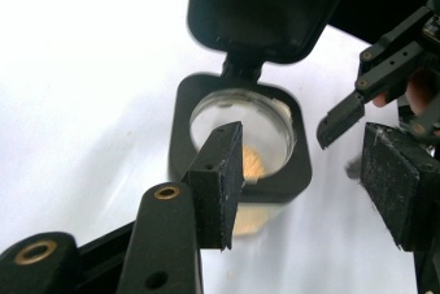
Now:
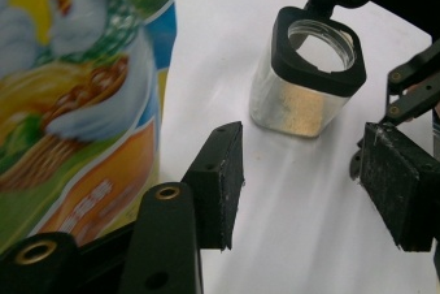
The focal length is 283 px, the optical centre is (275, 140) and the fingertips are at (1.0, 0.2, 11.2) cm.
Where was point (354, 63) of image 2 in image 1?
[294, 151]
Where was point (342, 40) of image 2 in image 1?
[276, 114]
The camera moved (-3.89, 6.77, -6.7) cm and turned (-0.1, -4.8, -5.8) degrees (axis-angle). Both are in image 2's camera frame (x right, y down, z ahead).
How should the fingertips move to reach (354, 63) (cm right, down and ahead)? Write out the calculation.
Match in image 1: (294, 151)
Lens distortion: small
Corrected for the turn = (294, 151) rotated by (0.1, 4.8, 5.8) degrees = (317, 154)
Shift in y = 154 - 63 = 91 px
Pixels from centre = 154 - 140 = 14 px
Depth = (focal length * move down - pixels from centre * move ahead) / shift = (283 * 6.77 - 14 * (-6.7)) / 91 = (1915.91 - (-93.8)) / 91 = 2009.71 / 91 = 22.1 cm
Right of the camera ~ 6.3 cm
Down from the camera ~ -6.1 cm
From the fingertips = (right, down, depth) - fingertips = (6.3, -6.1, 22.1) - (1.0, 0.2, 11.2) = (5.3, -6.3, 10.9) cm
If I closed now, would that point be between the fingertips? no
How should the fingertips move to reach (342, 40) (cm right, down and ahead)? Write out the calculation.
Match in image 1: (276, 114)
Lens distortion: small
Corrected for the turn = (276, 114) rotated by (0.1, 4.8, 5.8) degrees = (302, 115)
Shift in y = 115 - 40 = 75 px
Pixels from centre = 115 - 140 = -25 px
Depth = (focal length * move down - pixels from centre * move ahead) / shift = (283 * 6.77 - (-25) * (-6.7)) / 75 = (1915.91 - 167.5) / 75 = 1748.41 / 75 = 23.3 cm
Right of the camera = (x - centre x) * depth / focal length = (342 - 275) * 23.3 / 283 = 5.5 cm
Down from the camera = (y - centre y) * depth / focal length = (40 - 140) * 23.3 / 283 = -8.2 cm
From the fingertips = (right, down, depth) - fingertips = (5.5, -8.2, 23.3) - (1.0, 0.2, 11.2) = (4.5, -8.4, 12.1) cm
If I closed now, would that point be between the fingertips? no
